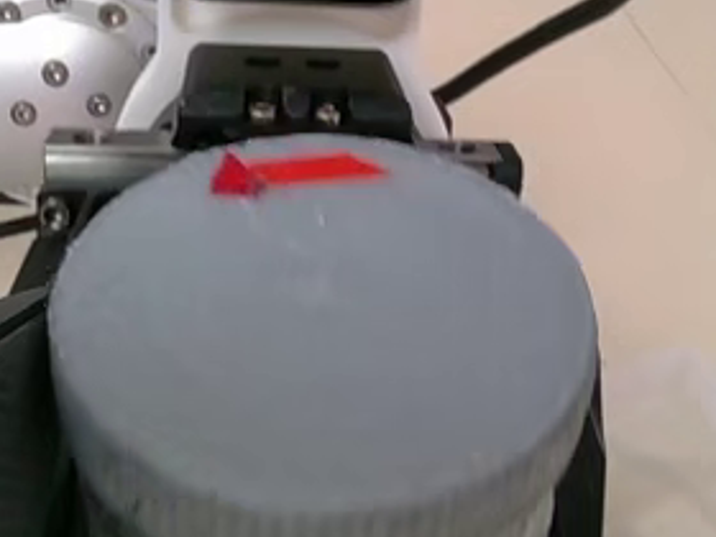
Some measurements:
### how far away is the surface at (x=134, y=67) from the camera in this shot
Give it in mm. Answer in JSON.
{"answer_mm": 228}

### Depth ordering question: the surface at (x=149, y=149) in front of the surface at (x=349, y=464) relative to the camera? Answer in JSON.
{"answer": false}

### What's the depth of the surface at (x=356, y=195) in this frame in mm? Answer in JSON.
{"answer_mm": 103}

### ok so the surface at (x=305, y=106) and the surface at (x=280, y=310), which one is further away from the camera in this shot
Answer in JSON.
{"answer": "surface at (x=305, y=106)"}

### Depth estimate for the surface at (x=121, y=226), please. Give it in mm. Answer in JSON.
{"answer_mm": 97}

